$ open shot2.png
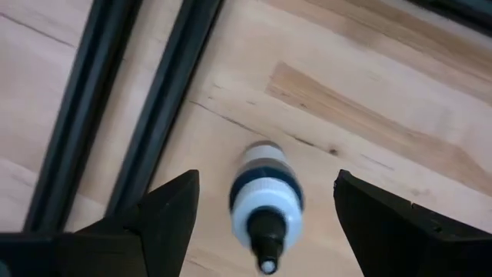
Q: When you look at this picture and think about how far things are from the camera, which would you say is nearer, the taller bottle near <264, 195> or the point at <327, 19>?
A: The taller bottle near <264, 195>
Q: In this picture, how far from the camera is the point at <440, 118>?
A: 18.0 cm
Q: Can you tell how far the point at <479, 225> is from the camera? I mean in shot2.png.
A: 18.6 cm
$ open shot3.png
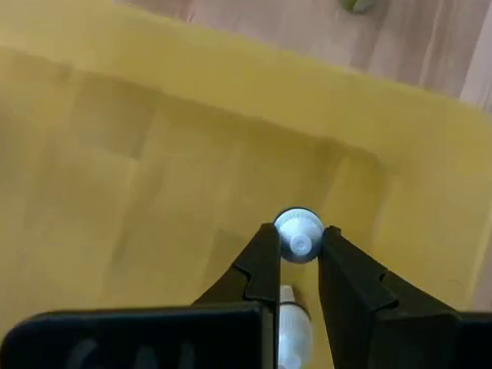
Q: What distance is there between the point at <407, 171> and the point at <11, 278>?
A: 19.8 cm
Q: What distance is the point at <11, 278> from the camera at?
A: 17.2 cm
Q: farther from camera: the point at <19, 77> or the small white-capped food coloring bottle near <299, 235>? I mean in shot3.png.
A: The point at <19, 77>
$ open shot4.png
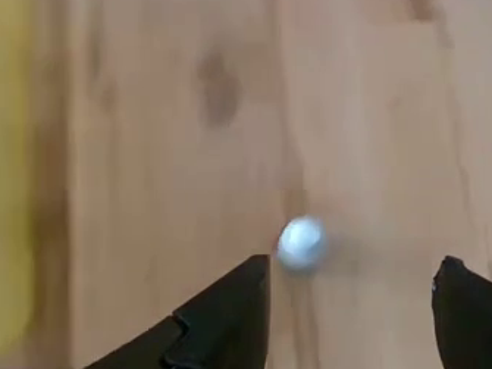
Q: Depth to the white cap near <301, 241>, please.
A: 17.7 cm
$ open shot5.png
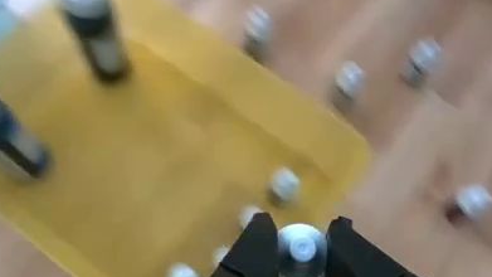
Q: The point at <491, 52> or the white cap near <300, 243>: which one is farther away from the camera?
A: The point at <491, 52>
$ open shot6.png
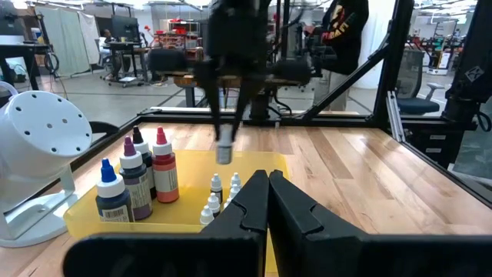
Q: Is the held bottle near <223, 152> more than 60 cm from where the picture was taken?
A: No
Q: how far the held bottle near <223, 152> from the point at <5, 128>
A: 23.7 cm
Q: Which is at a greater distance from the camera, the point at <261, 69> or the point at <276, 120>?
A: The point at <276, 120>
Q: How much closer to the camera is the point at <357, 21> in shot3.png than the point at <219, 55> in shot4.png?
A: 9.2 cm
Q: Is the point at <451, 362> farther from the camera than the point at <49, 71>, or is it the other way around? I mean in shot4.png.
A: The point at <49, 71>
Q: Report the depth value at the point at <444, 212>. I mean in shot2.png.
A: 18.6 cm
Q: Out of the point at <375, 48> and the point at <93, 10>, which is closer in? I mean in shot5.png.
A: The point at <93, 10>
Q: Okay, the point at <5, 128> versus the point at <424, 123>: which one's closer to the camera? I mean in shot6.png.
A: The point at <5, 128>
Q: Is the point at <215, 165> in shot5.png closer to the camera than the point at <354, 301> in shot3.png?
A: No
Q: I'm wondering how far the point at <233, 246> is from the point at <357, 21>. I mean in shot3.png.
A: 12.1 cm
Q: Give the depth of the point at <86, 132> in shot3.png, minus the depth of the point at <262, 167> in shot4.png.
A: -6.5 cm
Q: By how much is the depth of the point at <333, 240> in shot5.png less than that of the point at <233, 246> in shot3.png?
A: 7.3 cm
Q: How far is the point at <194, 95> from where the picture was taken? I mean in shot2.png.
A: 19.8 cm
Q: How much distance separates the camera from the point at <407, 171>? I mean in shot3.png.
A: 15.1 cm
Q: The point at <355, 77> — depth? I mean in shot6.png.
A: 72.8 cm
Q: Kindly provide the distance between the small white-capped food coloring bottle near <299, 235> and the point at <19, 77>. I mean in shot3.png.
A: 15.6 cm
